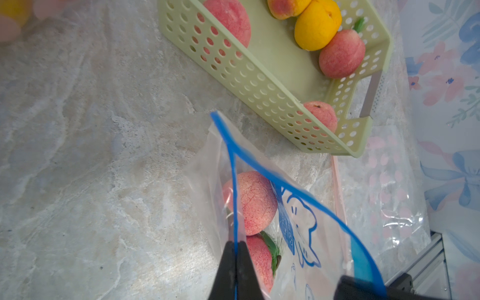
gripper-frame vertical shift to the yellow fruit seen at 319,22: Up: 5.3 inches
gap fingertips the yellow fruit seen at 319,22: 11.6 inches
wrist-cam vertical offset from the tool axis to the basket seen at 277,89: Up: 2.5 inches
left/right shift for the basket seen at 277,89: Right: 1.7 inches
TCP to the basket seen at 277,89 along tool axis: 4.9 inches
